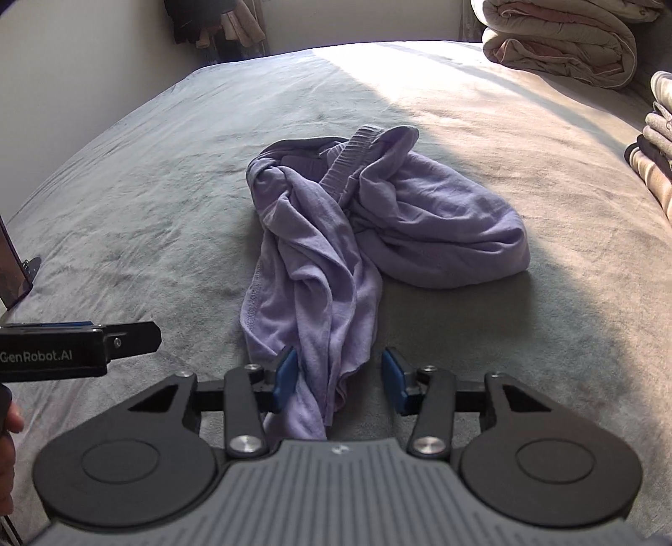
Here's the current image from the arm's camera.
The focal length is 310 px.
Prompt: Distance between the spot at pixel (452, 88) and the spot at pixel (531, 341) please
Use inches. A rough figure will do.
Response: ~20 inches

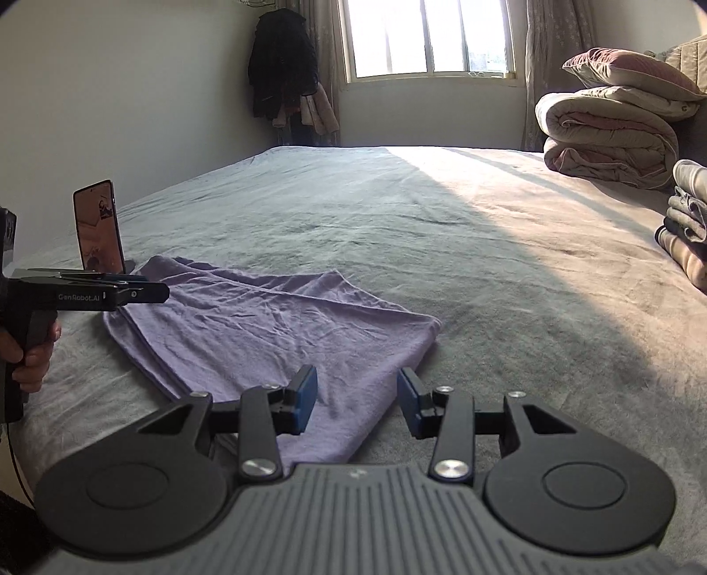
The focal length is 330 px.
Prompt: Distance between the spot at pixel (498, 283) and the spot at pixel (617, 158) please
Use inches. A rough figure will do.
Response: ~36 inches

